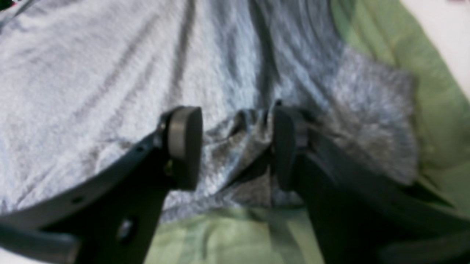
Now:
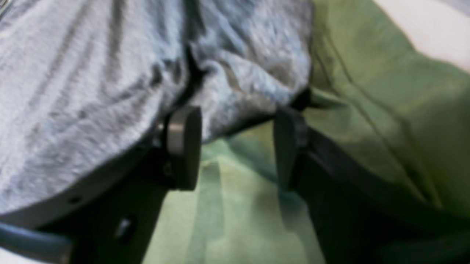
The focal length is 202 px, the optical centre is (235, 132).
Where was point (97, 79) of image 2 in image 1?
[157, 106]
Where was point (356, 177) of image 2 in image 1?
on the gripper
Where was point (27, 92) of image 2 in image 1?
[75, 102]
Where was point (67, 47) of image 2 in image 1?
[125, 64]
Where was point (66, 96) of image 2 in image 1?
[120, 116]
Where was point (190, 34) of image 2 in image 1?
[265, 80]
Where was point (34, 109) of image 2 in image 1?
[82, 121]
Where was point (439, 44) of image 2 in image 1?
out of view
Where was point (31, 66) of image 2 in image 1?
[83, 75]
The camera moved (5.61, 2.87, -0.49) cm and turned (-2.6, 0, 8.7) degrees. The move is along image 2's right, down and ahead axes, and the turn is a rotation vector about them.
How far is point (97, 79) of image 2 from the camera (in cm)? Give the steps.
Same point in image 1: (157, 106)
Lens distortion: small
Without the rotation = (157, 106) rotated by (2.6, 0, -8.7) degrees = (153, 109)
Shift in x = 153 − 97 = 56 px
Pixels from centre = 153 − 235 = -82 px
Depth = (focal length × move right − pixels from centre × move ahead) / shift = (202 × 5.61 − (-82) × (-0.49)) / 56 = (1133.22 − 40.18) / 56 = 1093.04 / 56 = 19.5 cm
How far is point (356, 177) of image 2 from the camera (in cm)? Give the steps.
Same point in image 1: it moves with the camera, so can't triangulate
Estimated depth ≈ 6.1 cm
